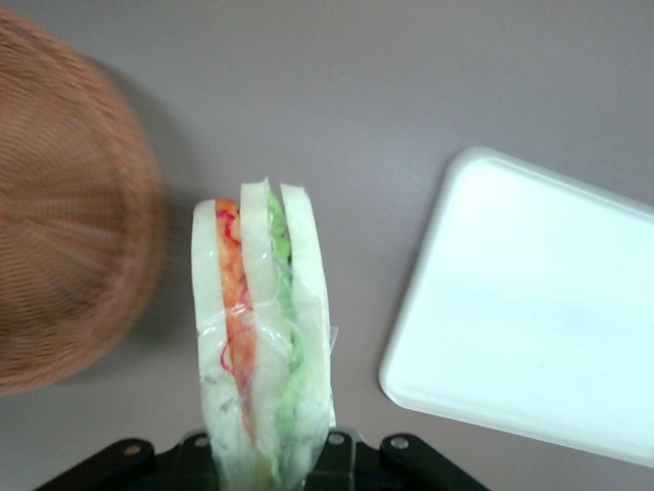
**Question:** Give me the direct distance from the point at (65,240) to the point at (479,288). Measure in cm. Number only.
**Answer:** 38.7

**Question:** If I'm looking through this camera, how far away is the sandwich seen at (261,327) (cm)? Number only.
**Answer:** 10.9

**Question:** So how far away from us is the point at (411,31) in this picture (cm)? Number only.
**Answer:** 35.8

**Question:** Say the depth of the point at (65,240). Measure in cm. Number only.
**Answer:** 33.7

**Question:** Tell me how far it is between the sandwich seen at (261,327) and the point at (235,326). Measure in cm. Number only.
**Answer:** 0.7

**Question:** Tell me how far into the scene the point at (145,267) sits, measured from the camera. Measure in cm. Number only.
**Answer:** 31.6

